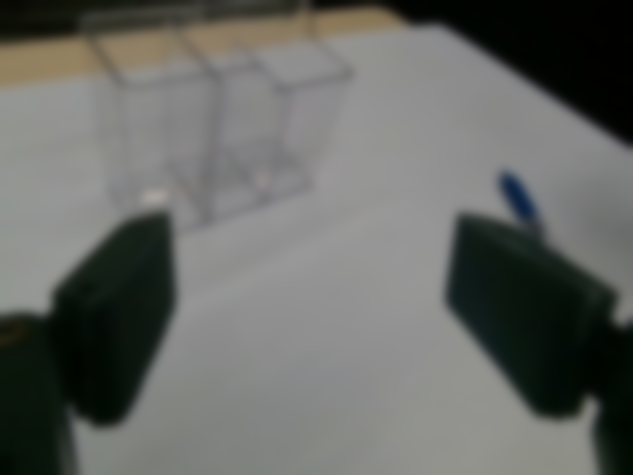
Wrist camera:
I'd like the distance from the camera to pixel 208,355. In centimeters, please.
20.6

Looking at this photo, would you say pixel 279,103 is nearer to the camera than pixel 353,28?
Yes.

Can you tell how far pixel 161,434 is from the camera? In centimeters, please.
17.9

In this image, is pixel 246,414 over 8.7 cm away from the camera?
Yes.

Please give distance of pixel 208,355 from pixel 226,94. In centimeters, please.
12.4

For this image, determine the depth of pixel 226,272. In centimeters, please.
24.0

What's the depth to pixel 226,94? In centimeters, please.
19.3

